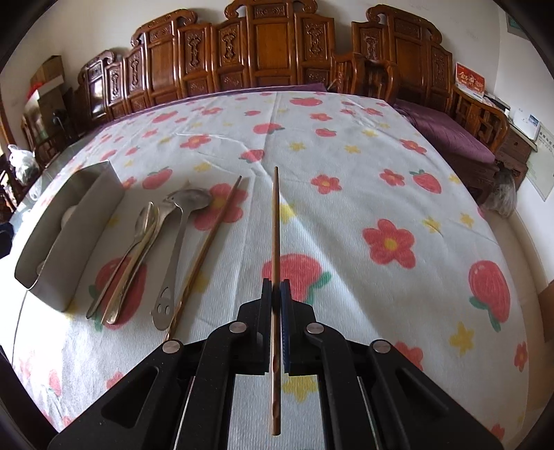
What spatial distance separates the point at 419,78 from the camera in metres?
0.787

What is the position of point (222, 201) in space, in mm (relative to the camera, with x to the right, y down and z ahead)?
(-57, -35, 223)

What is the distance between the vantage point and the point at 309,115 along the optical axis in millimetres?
373

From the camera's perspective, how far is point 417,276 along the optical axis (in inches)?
6.06

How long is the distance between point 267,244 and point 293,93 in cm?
51.2

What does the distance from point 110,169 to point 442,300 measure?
402mm

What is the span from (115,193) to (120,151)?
0.749ft

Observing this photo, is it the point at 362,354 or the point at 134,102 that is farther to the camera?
the point at 134,102

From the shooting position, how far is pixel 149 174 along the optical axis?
0.277 meters

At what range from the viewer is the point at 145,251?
18.3 centimetres

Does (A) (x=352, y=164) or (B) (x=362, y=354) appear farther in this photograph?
(A) (x=352, y=164)

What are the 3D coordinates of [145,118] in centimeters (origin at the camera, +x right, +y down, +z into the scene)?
(-40.6, -36.0, 50.4)

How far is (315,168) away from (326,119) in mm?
183

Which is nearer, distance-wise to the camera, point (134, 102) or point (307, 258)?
point (307, 258)

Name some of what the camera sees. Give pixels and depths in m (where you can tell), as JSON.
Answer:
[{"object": "tray", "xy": [62, 262]}, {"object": "chopstick", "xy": [209, 241], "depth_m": 0.187}, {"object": "slotted metal spoon", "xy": [183, 221], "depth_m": 0.194}]

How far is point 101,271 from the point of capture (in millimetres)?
171

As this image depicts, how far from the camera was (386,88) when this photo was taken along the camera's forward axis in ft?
1.742

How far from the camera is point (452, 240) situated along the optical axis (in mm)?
173
